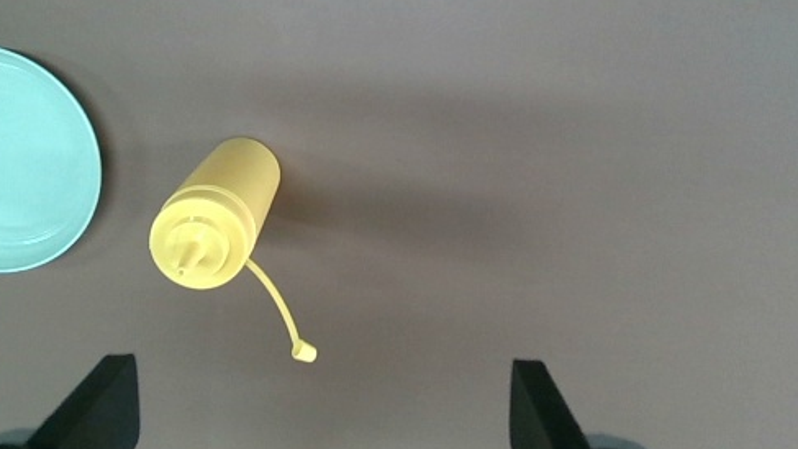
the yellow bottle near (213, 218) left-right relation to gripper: Left.
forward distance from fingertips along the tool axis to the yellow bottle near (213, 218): 22.9 centimetres.
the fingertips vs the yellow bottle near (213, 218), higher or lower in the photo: Lower.
